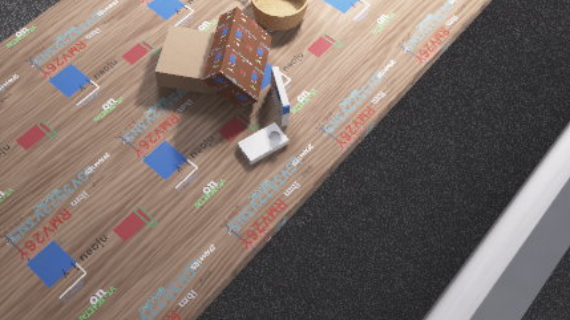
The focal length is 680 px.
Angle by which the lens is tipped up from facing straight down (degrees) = 29
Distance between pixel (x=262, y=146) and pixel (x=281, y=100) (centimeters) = 8
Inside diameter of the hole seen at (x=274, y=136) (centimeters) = 2
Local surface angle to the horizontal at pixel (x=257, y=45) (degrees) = 46
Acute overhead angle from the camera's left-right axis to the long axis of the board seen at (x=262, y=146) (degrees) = 35
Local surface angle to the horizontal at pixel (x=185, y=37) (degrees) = 0
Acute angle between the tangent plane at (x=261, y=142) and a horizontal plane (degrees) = 1
